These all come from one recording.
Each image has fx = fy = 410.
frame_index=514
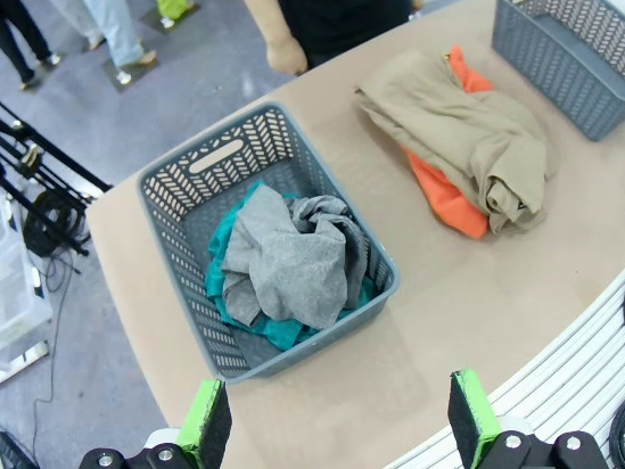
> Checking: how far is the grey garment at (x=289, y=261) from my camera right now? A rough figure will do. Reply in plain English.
Around 43 cm.
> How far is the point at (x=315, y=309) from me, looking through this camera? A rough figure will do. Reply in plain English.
Maybe 45 cm.
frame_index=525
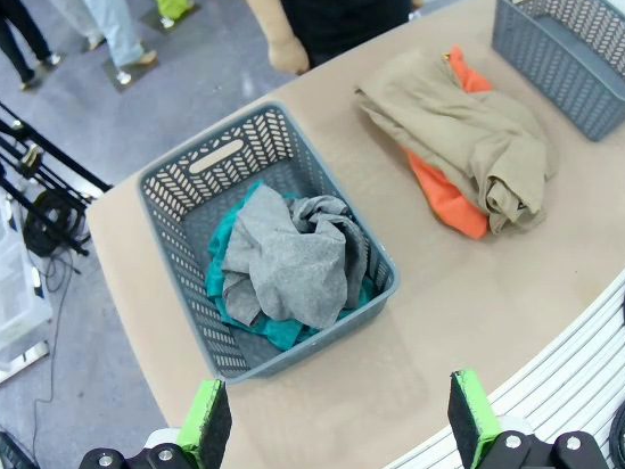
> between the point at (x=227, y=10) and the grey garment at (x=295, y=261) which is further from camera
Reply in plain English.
The more distant is the point at (x=227, y=10).
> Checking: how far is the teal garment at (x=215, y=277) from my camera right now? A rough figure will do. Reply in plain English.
The camera is 53 cm from the teal garment at (x=215, y=277).
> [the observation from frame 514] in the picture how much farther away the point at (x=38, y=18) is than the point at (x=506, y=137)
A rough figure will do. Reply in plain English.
208 cm.
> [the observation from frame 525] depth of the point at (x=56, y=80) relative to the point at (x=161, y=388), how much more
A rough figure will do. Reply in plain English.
163 cm behind.
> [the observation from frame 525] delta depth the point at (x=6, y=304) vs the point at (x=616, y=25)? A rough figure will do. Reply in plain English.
That's about 101 cm.
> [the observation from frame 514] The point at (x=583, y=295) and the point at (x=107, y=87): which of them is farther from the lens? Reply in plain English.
The more distant is the point at (x=107, y=87).
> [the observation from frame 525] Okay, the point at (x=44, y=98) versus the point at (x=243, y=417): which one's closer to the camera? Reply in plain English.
Closer: the point at (x=243, y=417)
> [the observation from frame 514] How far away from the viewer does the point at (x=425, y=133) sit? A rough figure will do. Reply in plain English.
55 cm or so.
